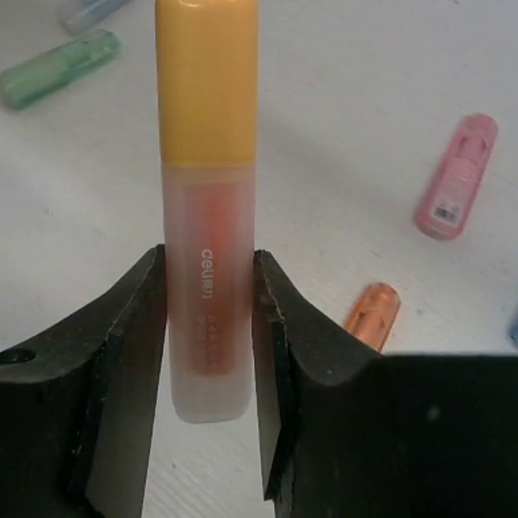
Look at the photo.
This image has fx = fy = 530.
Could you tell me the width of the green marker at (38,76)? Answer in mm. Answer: I'd say 26 mm.
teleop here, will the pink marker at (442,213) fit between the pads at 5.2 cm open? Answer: Yes
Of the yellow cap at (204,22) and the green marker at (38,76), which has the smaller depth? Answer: Closer: the yellow cap
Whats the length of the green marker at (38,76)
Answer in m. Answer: Looks like 0.09 m.
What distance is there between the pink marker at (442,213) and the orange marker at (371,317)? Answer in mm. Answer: approx 75 mm
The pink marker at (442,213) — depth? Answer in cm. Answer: Looks like 31 cm.
